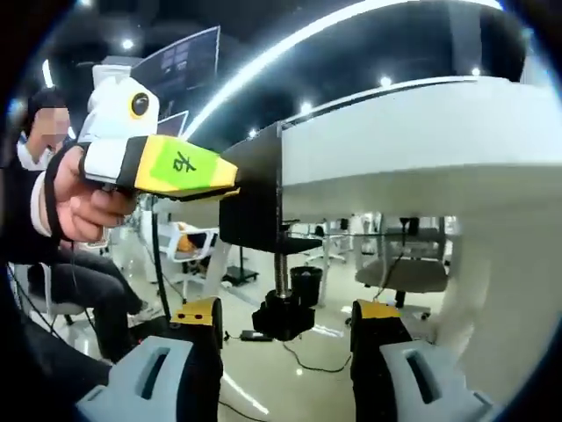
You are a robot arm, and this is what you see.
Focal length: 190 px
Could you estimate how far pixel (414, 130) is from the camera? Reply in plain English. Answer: The camera is 38 mm from pixel (414, 130).
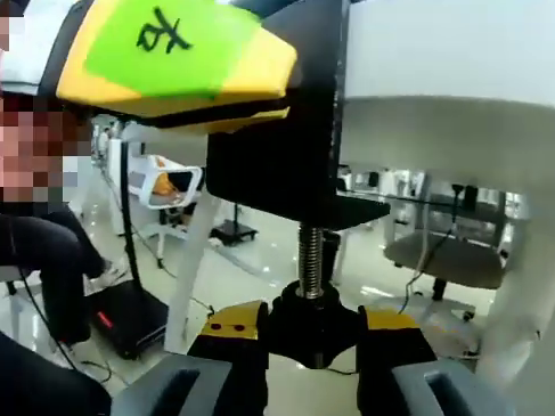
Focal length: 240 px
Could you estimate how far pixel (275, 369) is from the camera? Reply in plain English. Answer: The camera is 713 mm from pixel (275, 369).
